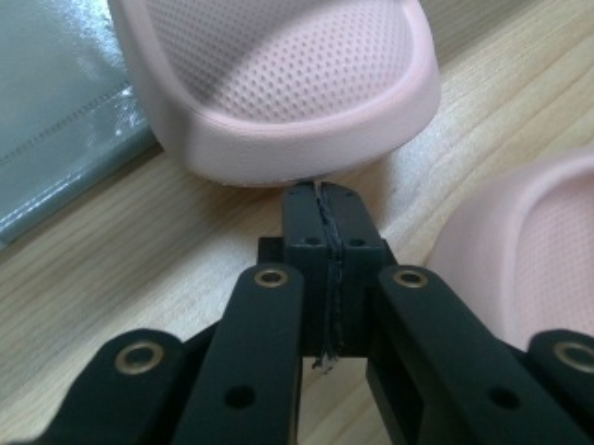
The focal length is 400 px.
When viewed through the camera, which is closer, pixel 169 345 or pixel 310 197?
pixel 169 345

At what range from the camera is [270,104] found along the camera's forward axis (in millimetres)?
98

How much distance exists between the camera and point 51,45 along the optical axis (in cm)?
16.0

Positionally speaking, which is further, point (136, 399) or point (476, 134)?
point (476, 134)

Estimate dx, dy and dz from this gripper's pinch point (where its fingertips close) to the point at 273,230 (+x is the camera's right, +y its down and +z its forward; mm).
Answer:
(-11, 7, 28)

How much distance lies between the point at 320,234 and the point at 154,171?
0.280 ft

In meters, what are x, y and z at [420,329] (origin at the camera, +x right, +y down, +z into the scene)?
(0.019, 0.016, 0.062)

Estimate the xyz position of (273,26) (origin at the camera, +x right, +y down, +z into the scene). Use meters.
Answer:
(-0.006, -0.048, 0.099)

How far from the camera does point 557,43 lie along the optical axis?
16.4 cm

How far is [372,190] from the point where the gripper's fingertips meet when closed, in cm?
4.1

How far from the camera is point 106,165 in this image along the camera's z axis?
14.0cm

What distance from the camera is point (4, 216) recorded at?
0.130 meters

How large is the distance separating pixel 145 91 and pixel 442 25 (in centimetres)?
12.6

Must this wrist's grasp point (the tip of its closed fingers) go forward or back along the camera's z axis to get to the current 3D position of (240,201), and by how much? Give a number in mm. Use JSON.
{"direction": "forward", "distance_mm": 32}

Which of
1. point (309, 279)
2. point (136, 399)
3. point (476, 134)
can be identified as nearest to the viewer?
point (136, 399)

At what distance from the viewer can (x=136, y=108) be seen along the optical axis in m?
0.148

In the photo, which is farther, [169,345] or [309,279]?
[309,279]

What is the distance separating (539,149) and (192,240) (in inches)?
5.04

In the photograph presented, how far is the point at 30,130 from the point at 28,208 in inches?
1.34

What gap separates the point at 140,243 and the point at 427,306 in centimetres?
10.0

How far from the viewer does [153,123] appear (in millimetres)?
102

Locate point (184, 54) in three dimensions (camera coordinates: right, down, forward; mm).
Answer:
(-28, -42, 100)

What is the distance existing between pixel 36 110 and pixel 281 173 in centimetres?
11.4

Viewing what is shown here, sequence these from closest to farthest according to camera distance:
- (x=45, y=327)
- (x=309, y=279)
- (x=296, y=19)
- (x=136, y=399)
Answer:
(x=136, y=399)
(x=309, y=279)
(x=296, y=19)
(x=45, y=327)

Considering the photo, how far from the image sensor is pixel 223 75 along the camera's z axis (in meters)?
0.099

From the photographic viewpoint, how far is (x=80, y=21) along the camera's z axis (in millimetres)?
164

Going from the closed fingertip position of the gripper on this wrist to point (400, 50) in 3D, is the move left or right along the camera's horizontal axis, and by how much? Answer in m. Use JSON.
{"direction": "right", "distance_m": 0.021}
